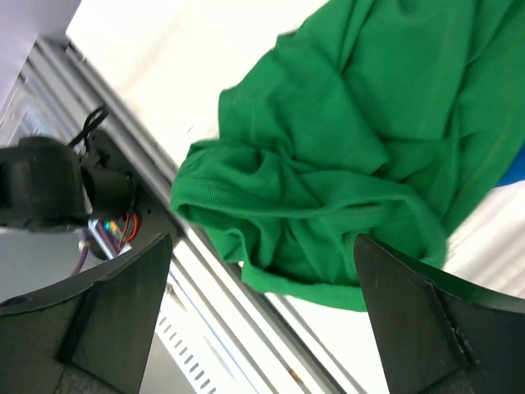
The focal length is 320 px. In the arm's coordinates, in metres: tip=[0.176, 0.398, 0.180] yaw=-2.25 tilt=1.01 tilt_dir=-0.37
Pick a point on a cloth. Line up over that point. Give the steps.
Cloth: pixel (376, 125)
Going straight down, the gripper lands at: (334, 232)
Error right in the image ≈ 0.037 m
Error up in the image ≈ 0.090 m
Image right, in the arm's axes = (cos(yaw), sin(yaw)) = (cos(-2.25), sin(-2.25)) = (-0.628, -0.778)
Image up, in the arm's axes = (-sin(yaw), cos(yaw)) = (0.778, -0.628)
Move = error right × image right + error up × image up = 0.037 × (-0.628, -0.778) + 0.090 × (0.778, -0.628) = (0.047, -0.085) m
Target = tip + move = (0.176, 0.398) + (0.047, -0.085) = (0.223, 0.313) m
Length of the move = √(0.047² + (-0.085)²) = 0.097 m
Lined up before the move (within 0.02 m)? 0.097 ≥ 0.02, so no
